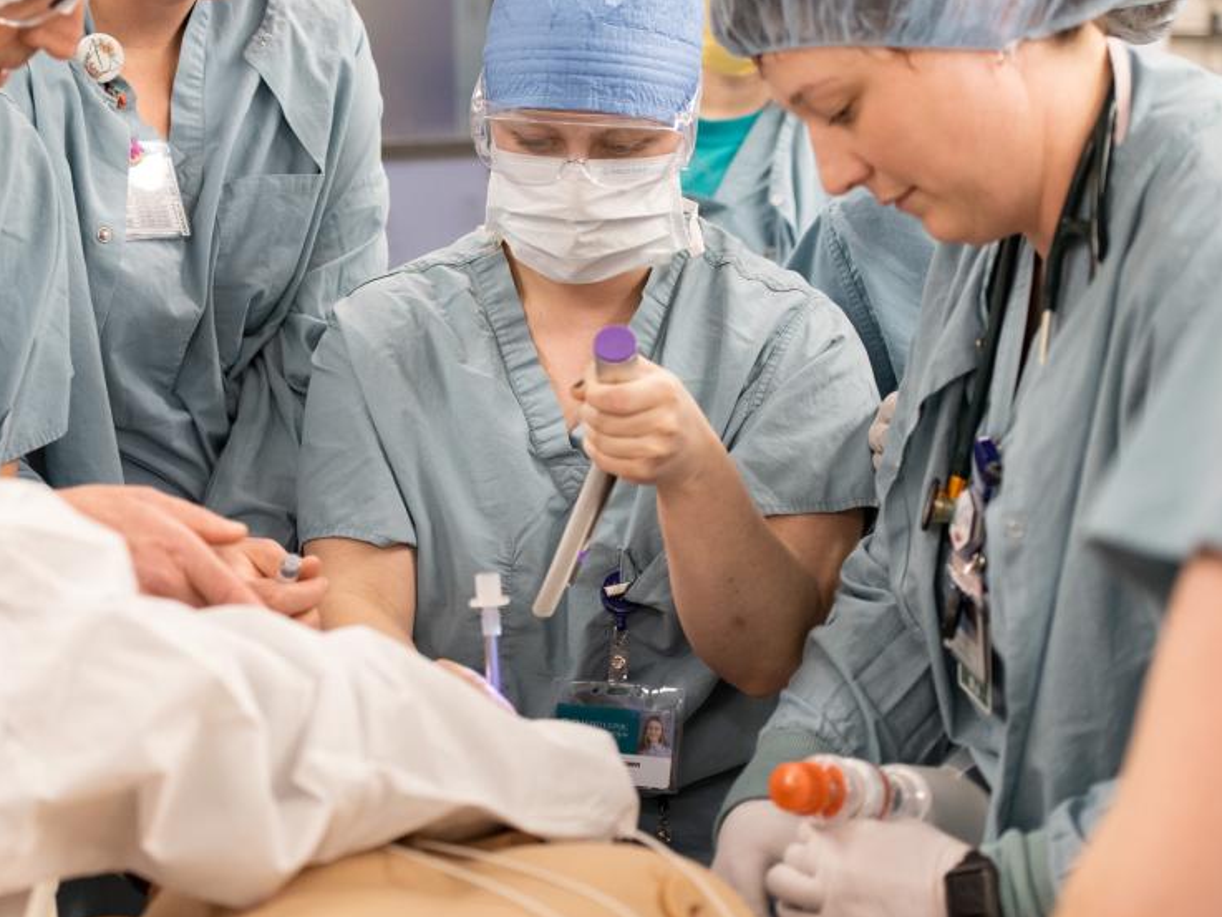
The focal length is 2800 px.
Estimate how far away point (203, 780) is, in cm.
134.9
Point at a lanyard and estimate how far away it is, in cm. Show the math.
Pixel: (977, 405)
Endpoints: (965, 690), (1113, 90)
Apparent size = sqrt((1113 - 965)^2 + (690 - 90)^2) = 618 px
True size ≈ 35.1 cm
Depth = focal length * true size / apparent size = 2800 * 35.1 / 618 = 159.0 cm
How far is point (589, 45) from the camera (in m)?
1.88
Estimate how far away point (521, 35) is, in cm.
190.5
